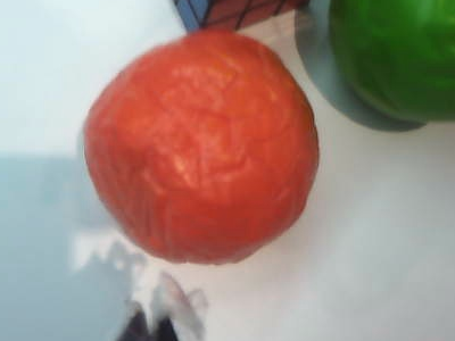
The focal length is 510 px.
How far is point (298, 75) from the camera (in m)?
0.219
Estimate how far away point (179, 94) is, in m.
0.139
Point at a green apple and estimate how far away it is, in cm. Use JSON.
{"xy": [441, 16], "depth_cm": 15.8}
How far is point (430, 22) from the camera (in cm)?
15.9
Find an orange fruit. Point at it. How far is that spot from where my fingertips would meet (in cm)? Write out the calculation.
Where the fingertips would meet: at (149, 335), depth ~ 9.5 cm
Orange fruit: at (201, 143), depth ~ 13.2 cm
Ahead = object depth - fingertip depth = 13.2 - 9.5 = 3.7 cm
Right of the fingertips ~ 1.0 cm
Down from the fingertips ~ -3.4 cm
Straight-line distance = sqrt(ahead**2 + right**2 + down**2) = sqrt(3.7**2 + 1.0**2 + (-3.4)**2) = 5.1 cm
